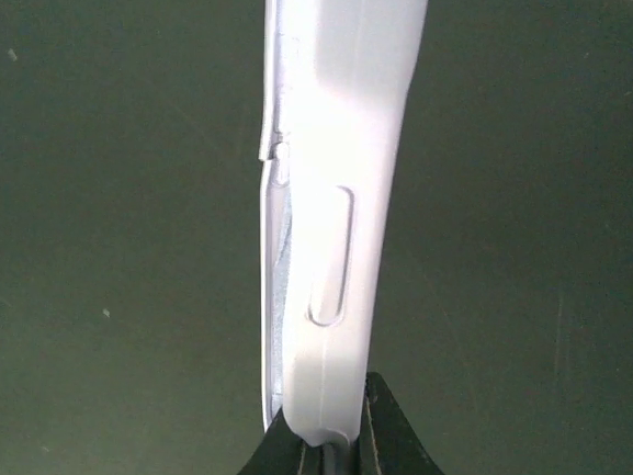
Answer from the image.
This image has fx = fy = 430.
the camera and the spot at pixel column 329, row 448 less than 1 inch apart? no
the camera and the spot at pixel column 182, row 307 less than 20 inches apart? yes
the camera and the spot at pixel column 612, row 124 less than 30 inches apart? yes
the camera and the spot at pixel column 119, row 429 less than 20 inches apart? yes
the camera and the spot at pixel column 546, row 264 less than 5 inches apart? no
